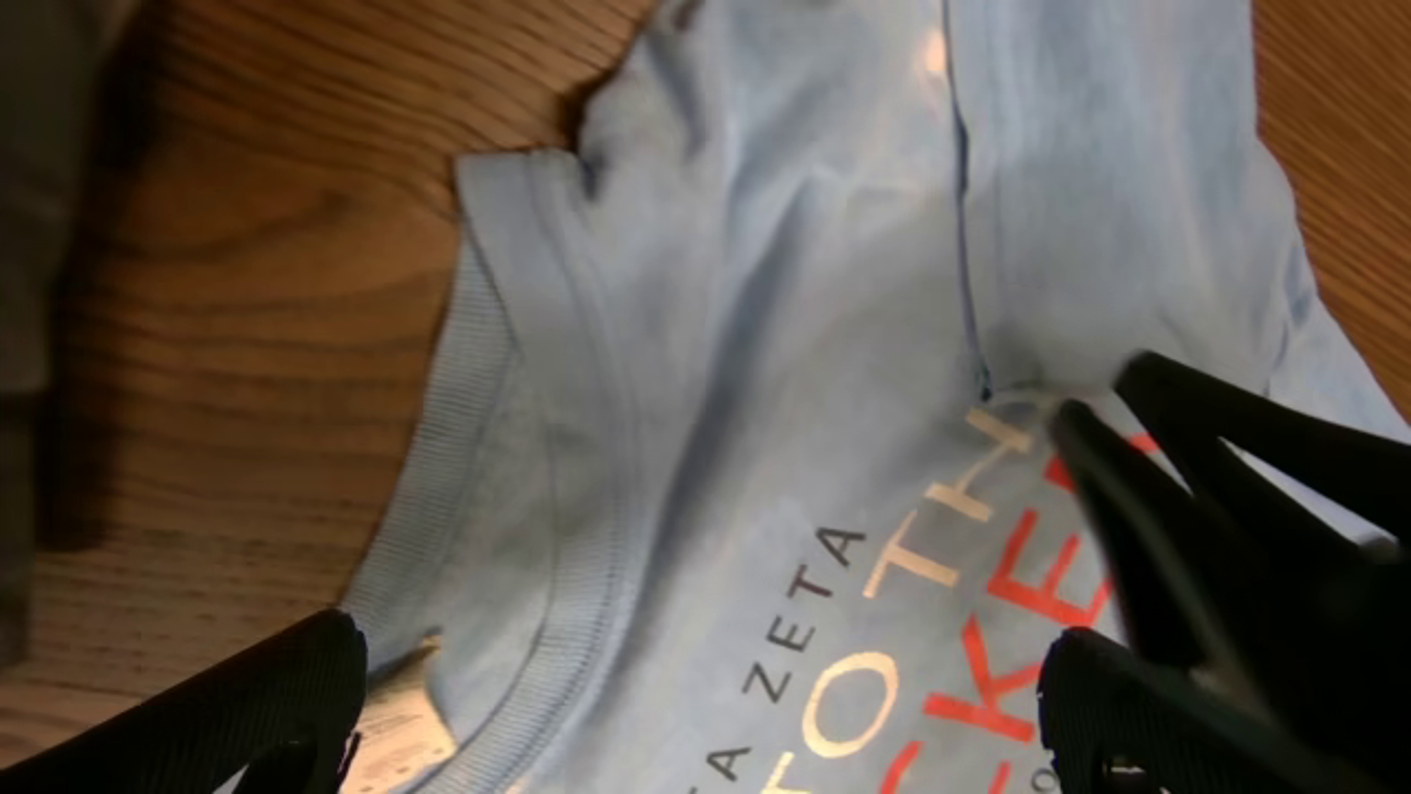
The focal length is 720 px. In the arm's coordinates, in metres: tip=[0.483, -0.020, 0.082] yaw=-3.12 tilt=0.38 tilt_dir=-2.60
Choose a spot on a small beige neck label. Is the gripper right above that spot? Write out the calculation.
Small beige neck label: at (408, 742)
Spot straight below the gripper: (587, 446)
Offset right in the picture ≈ -0.049 m
Offset up in the picture ≈ -0.071 m
Picture right, in the arm's axes = (cos(yaw), sin(yaw)) = (cos(-3.12), sin(-3.12)) = (-1.000, -0.022)
Picture up, in the arm's axes = (-sin(yaw), cos(yaw)) = (0.022, -1.000)
Move = offset right × picture right + offset up × picture up = -0.049 × (-1.000, -0.022) + (-0.071) × (0.022, -1.000) = (0.047, 0.072) m
New position = tip + move = (0.483, -0.020) + (0.047, 0.072) = (0.530, 0.052) m
Distance to move = √(0.047² + 0.072²) = 0.086 m
Lined up (within 0.02 m)? 0.086 ≥ 0.02, so no
